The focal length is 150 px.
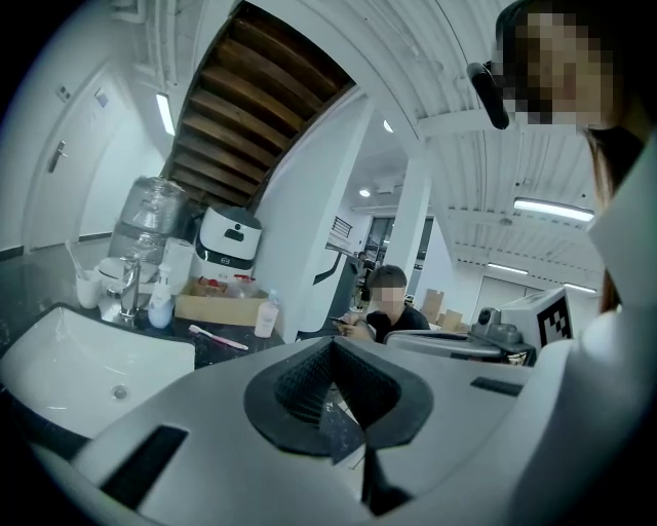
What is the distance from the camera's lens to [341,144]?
3.358 feet

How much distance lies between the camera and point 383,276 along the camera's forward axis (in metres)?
0.768

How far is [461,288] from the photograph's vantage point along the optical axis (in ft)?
15.025

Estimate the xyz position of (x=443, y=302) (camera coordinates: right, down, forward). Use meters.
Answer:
(4.199, 1.577, 4.870)

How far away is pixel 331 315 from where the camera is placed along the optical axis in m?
1.415

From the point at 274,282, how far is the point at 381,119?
357.2cm

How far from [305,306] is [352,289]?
28.61 inches

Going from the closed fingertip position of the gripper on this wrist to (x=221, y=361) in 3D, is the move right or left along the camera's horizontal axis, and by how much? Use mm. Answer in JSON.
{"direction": "left", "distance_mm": 276}

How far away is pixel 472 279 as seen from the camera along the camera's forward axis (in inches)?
171.64

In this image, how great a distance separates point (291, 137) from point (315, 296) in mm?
1744

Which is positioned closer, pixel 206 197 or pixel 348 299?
pixel 348 299

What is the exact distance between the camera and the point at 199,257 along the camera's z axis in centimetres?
103.1

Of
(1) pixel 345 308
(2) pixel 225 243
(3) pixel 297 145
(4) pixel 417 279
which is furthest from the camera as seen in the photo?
(4) pixel 417 279

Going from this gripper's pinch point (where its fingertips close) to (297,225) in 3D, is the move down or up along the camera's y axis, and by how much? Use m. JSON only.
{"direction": "up", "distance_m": 0.309}

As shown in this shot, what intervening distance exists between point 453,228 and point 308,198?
11.926ft

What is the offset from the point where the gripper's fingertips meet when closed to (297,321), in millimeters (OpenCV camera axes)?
(-216, 334, 820)

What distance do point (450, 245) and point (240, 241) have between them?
15.260 ft

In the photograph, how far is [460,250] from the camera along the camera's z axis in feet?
12.243

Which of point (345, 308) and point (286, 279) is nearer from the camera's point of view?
point (286, 279)

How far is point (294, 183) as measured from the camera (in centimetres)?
144.5

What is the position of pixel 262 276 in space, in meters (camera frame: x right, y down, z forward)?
(-0.614, 0.154, 1.331)

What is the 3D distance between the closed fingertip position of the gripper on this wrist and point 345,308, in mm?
1488

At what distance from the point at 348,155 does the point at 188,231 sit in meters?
2.001

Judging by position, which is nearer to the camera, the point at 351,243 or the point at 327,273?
the point at 327,273

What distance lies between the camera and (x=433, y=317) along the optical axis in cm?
481.7

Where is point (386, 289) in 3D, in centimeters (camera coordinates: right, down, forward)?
(28.1, 14.6, 74.1)

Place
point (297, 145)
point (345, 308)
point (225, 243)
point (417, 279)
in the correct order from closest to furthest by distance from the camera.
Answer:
point (225, 243) → point (345, 308) → point (297, 145) → point (417, 279)
